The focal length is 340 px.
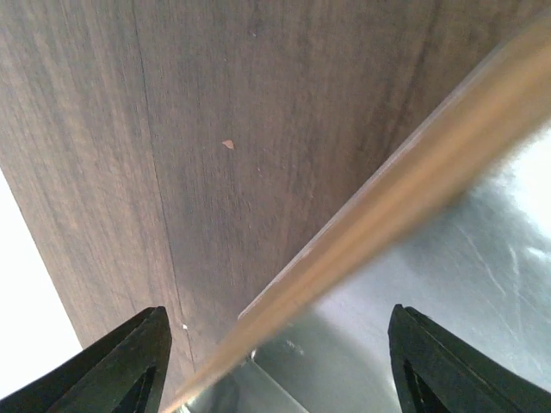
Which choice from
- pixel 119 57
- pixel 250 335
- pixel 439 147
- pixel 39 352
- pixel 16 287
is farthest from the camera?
pixel 39 352

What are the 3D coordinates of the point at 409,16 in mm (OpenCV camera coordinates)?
(31, -43, 76)

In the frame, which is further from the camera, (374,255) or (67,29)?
(67,29)

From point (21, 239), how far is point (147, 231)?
21.1cm

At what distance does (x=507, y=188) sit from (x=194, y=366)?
21.5cm

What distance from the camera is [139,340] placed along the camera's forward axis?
2.92 inches

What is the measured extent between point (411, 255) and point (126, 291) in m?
0.19

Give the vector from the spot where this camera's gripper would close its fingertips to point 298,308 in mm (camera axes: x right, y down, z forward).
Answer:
(9, 8, 44)

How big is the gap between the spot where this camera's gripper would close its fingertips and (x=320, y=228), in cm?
3.8

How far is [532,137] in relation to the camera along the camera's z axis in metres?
0.07

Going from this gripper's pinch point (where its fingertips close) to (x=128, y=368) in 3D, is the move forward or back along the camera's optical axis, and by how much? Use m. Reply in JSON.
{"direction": "back", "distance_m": 0.026}

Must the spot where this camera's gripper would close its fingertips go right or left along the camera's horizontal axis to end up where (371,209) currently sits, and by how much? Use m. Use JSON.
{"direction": "right", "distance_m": 0.028}

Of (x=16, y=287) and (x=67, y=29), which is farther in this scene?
(x=16, y=287)

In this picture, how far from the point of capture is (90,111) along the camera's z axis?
15.6cm

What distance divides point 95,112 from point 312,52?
113 millimetres

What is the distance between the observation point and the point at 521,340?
3.78 inches

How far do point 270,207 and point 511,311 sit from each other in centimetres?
8.0

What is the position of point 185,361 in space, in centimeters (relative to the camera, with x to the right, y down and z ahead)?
(-6.1, 10.7, 23.0)

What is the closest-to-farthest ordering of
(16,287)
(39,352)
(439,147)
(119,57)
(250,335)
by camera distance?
(439,147), (119,57), (250,335), (16,287), (39,352)

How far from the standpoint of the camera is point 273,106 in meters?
0.10

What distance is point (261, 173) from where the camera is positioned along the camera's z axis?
0.393 ft

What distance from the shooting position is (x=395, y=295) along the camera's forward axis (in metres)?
0.11

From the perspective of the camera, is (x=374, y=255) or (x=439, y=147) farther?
(x=374, y=255)

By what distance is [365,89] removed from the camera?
88 mm

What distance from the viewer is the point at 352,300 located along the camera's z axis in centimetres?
12.1

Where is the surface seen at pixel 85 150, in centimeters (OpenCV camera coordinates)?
(-9.8, -2.9, 17.3)

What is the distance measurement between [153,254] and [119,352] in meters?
0.12
